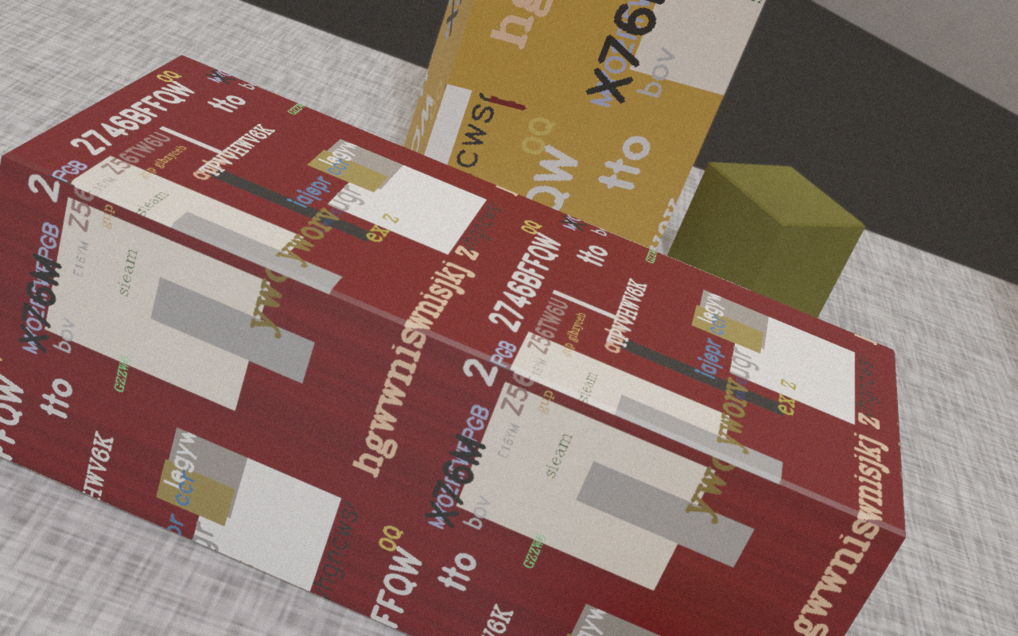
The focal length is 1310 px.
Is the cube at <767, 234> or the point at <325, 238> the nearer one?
The point at <325, 238>
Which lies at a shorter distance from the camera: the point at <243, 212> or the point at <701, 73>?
The point at <243, 212>
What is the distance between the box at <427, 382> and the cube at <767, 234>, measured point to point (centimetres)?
22.2 centimetres
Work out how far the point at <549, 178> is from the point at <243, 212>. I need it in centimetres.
19.3 centimetres
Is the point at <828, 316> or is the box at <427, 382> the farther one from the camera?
The point at <828, 316>
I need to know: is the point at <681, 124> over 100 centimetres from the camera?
No
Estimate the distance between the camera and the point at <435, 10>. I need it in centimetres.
264.1 centimetres
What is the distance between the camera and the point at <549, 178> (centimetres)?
44.3 centimetres
